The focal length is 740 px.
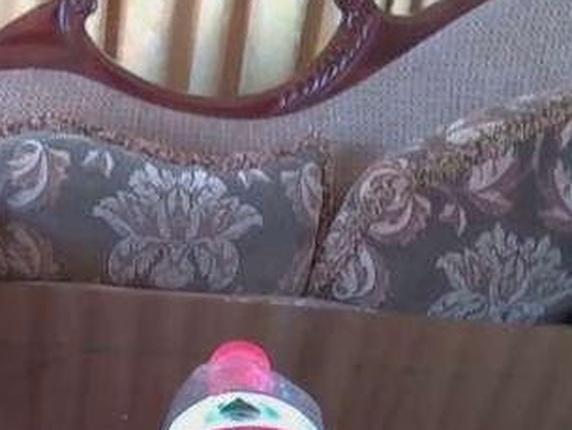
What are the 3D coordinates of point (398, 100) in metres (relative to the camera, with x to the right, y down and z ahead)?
(0.232, -0.238, 1.665)

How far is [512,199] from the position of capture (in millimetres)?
1513

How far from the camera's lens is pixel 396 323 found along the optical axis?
0.496 meters

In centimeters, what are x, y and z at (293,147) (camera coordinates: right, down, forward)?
(1.1, -13.0, 150.8)

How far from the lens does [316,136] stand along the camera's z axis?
155.2 centimetres

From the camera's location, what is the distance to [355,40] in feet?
5.479

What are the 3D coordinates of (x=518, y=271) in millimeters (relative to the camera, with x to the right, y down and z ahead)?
(447, 114, 1511)

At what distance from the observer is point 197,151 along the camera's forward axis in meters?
1.497

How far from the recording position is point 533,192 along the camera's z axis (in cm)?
152.1

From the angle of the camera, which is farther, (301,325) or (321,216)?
(321,216)

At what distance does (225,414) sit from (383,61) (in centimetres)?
149.0

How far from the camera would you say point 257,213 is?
1427mm

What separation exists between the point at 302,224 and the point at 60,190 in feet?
1.537

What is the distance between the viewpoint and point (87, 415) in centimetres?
34.0

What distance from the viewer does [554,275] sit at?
1532mm

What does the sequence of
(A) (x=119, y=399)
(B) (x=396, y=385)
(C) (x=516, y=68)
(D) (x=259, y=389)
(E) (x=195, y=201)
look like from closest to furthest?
(D) (x=259, y=389) → (A) (x=119, y=399) → (B) (x=396, y=385) → (E) (x=195, y=201) → (C) (x=516, y=68)

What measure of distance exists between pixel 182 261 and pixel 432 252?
1.558 feet

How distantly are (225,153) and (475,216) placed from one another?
1.626ft

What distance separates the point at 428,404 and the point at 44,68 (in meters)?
1.281

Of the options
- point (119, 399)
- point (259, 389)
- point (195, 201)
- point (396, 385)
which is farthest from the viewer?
point (195, 201)

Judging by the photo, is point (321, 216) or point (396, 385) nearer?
point (396, 385)

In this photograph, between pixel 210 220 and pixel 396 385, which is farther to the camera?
pixel 210 220

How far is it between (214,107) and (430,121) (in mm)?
452
